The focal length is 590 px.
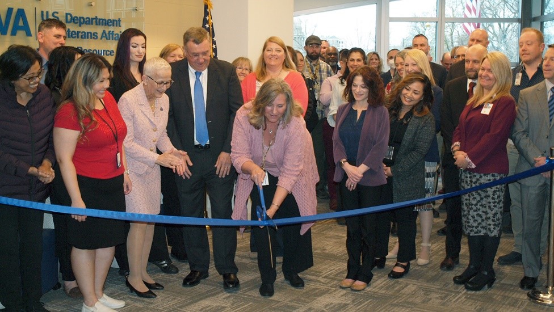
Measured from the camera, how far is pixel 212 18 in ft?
24.5

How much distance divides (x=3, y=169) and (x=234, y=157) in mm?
1457

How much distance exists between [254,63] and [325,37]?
23.3 feet

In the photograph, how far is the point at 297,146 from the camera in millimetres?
3980

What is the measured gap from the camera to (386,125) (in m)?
4.15

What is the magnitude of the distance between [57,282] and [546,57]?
151 inches

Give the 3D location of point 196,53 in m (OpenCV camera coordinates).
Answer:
(-0.58, -0.73, 4.16)

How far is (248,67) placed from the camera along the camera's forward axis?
249 inches

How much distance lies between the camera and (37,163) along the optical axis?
355cm

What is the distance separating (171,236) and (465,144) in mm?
2549

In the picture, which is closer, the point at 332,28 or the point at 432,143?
the point at 432,143

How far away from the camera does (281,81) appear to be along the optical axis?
155 inches

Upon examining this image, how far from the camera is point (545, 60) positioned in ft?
13.6

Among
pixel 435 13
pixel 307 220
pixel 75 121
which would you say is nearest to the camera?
pixel 75 121

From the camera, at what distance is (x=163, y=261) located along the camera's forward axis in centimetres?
466

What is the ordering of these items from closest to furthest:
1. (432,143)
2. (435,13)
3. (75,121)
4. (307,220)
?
(75,121), (307,220), (432,143), (435,13)

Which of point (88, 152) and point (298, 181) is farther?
point (298, 181)

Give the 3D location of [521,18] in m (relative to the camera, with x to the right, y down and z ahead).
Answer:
(5.77, -3.24, 13.79)

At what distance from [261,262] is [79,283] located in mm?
1220

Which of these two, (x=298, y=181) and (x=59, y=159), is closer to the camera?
(x=59, y=159)

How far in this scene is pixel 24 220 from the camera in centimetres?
357

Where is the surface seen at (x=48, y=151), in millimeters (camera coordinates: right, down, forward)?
(-1424, -30, 3650)

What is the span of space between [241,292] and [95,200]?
4.18 ft
